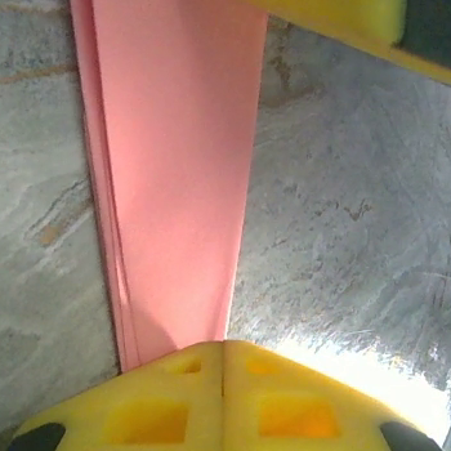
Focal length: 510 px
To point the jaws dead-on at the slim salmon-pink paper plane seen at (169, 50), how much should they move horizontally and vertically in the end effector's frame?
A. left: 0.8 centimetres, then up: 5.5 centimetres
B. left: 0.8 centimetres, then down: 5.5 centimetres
A
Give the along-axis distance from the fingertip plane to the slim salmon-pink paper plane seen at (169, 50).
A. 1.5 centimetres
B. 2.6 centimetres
A
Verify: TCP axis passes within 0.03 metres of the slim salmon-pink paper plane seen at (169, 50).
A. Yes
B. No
B
